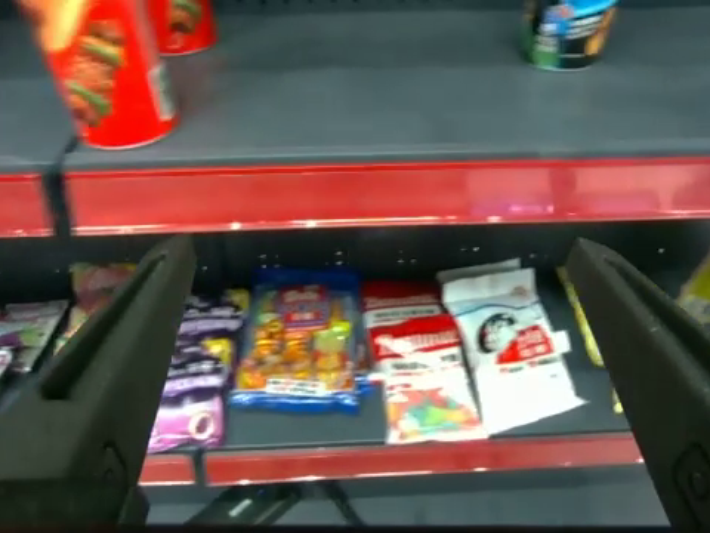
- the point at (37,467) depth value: 0.063 m.
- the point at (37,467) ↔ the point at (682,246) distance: 0.931 m.
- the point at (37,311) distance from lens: 0.737 m.
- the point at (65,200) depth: 0.309 m.
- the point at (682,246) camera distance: 0.791 m.
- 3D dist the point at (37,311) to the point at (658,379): 0.851 m.
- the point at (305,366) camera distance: 0.635 m.
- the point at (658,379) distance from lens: 0.089 m.
